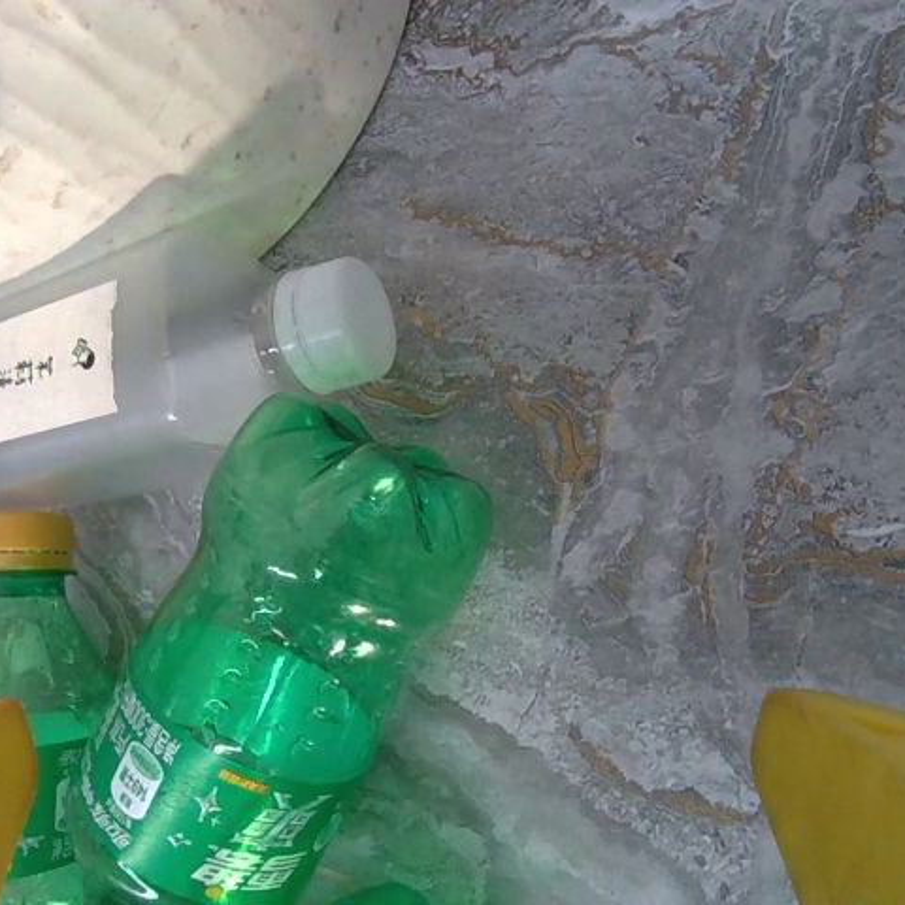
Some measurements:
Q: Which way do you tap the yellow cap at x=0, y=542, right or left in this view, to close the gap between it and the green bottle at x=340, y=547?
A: Right.
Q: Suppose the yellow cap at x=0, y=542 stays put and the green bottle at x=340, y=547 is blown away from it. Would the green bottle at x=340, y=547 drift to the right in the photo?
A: Yes.
